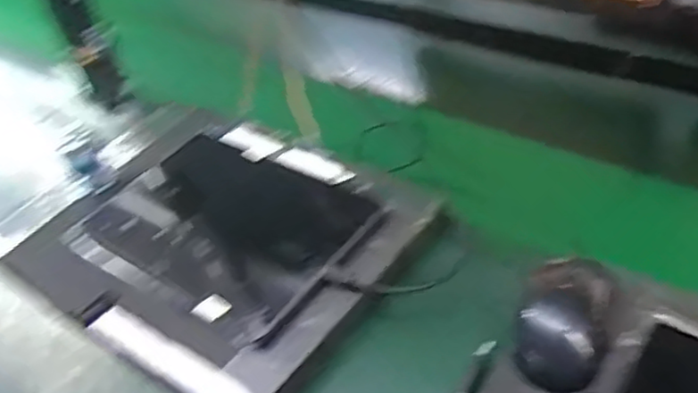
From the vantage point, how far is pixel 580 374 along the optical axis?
0.440m

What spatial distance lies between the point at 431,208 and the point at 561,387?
20.3 cm

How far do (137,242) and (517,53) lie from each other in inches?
21.51

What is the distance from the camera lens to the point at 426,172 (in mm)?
663

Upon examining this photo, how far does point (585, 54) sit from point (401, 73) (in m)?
0.272

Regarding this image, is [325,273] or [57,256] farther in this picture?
[57,256]

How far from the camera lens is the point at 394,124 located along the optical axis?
2.118 feet

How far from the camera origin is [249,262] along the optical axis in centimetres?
57.4

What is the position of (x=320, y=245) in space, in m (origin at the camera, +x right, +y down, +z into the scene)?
(-0.020, 0.041, 0.575)

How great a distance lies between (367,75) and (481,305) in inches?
21.98

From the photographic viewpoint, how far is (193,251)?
60.6 centimetres

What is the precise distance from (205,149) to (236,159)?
41mm

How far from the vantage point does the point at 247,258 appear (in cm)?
57.5

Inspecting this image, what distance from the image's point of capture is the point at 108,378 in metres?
0.569

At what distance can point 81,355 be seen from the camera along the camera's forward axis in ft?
1.930

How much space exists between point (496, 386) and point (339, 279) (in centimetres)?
15.3

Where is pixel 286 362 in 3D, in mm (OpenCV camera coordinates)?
(-43, 124, 513)

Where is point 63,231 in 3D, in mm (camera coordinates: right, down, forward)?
(-262, 34, 674)

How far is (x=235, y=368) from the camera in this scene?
51.4cm

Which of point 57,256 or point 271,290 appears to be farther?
point 57,256
